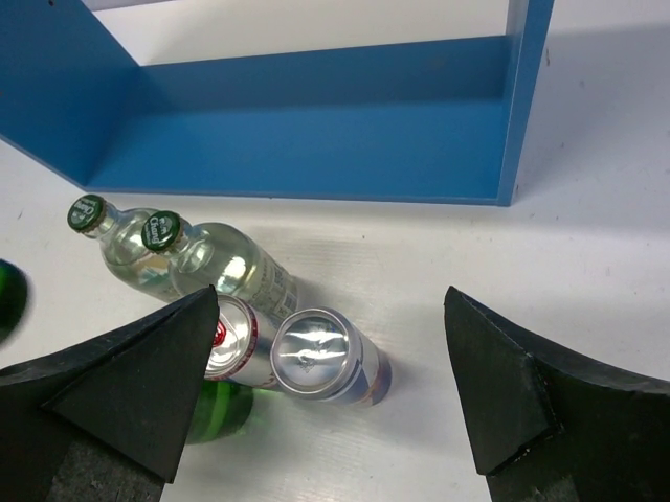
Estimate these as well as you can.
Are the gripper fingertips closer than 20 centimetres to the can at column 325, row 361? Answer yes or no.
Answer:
Yes.
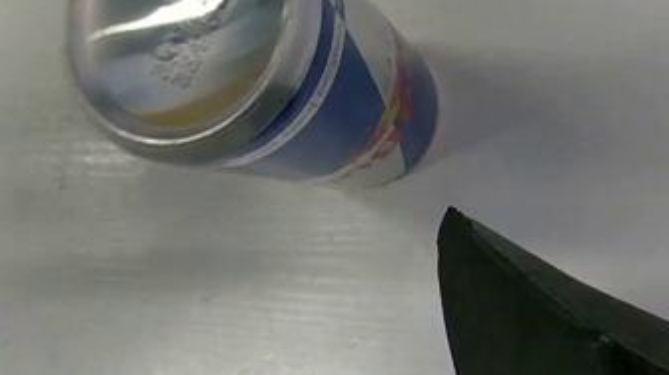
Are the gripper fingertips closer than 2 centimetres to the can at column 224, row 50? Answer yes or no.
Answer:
No.
